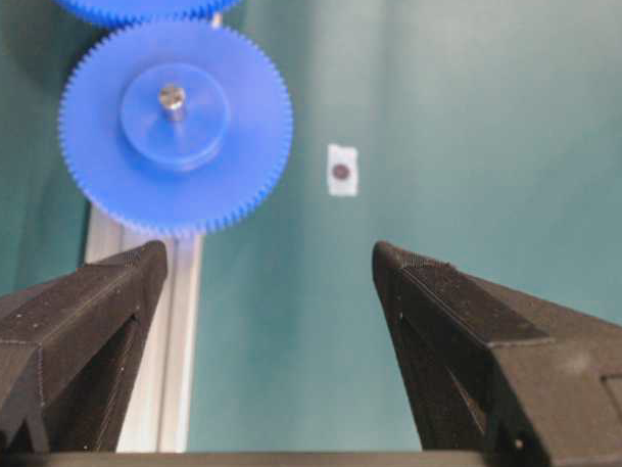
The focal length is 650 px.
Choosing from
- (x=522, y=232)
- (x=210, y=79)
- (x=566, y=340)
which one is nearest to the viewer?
(x=566, y=340)

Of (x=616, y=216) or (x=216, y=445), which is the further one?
(x=616, y=216)

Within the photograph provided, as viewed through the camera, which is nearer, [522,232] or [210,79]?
[210,79]

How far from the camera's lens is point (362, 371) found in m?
0.353

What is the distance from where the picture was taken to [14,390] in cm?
8.6

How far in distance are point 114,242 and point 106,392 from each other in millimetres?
241

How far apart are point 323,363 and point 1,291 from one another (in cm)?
17.7

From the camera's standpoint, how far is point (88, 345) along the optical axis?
0.108 metres

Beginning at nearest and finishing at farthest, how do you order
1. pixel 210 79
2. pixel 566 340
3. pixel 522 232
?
pixel 566 340 → pixel 210 79 → pixel 522 232

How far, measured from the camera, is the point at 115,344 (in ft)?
0.445

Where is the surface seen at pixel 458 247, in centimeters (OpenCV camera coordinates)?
(8.5, 0.8, 37.8)

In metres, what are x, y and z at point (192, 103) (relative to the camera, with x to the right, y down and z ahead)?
(-0.058, -0.064, 0.319)

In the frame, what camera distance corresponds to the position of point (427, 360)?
0.138 m

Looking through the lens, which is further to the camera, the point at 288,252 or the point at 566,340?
the point at 288,252

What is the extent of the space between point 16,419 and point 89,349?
2.3 centimetres

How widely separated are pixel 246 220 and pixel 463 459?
0.946 ft

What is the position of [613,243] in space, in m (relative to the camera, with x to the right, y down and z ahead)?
(0.179, 0.006, 0.389)

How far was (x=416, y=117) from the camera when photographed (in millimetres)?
401

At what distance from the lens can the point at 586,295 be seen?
0.378 m

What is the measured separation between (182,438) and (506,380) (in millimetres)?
268

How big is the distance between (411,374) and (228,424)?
0.716ft

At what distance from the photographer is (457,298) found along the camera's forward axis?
11.8 centimetres

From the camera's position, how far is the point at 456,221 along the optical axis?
0.383m
